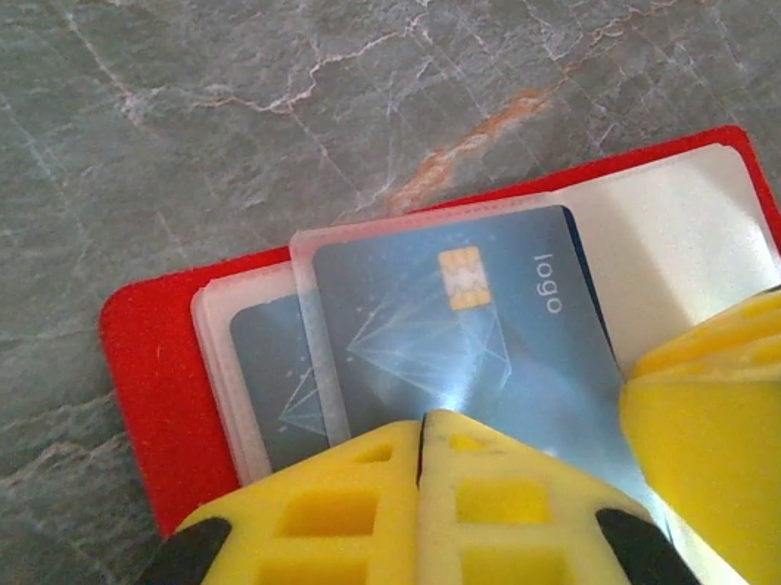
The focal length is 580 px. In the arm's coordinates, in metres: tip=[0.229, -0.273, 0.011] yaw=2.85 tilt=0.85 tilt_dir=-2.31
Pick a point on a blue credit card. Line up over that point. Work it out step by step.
Blue credit card: pixel (459, 335)
Spot straight below the gripper: (401, 443)
Error right in the image ≈ 0.007 m
Error up in the image ≈ 0.019 m
Image right, in the arm's axes = (cos(yaw), sin(yaw)) = (cos(2.85), sin(2.85)) = (-0.958, 0.287)
Image up, in the arm's axes = (-sin(yaw), cos(yaw)) = (-0.287, -0.958)
Move = error right × image right + error up × image up = 0.007 × (-0.958, 0.287) + 0.019 × (-0.287, -0.958) = (-0.012, -0.016) m
Goal = tip + move = (0.229, -0.273) + (-0.012, -0.016) = (0.217, -0.289) m
Length of the move = √((-0.012)² + (-0.016)²) = 0.02000 m
Lined up before the move (within 0.02 m)? 0.02000 ≥ 0.02, so no
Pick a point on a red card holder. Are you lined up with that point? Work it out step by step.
Red card holder: pixel (149, 364)
Spot straight below the gripper: (401, 443)
Error right in the image ≈ -0.042 m
Error up in the image ≈ 0.012 m
Image right, in the arm's axes = (cos(yaw), sin(yaw)) = (cos(2.85), sin(2.85)) = (-0.958, 0.287)
Image up, in the arm's axes = (-sin(yaw), cos(yaw)) = (-0.287, -0.958)
Move = error right × image right + error up × image up = -0.042 × (-0.958, 0.287) + 0.012 × (-0.287, -0.958) = (0.037, -0.024) m
Goal = tip + move = (0.229, -0.273) + (0.037, -0.024) = (0.266, -0.297) m
Length of the move = √(0.037² + (-0.024)²) = 0.044 m
Lined up (within 0.02 m)? 0.044 ≥ 0.02, so no
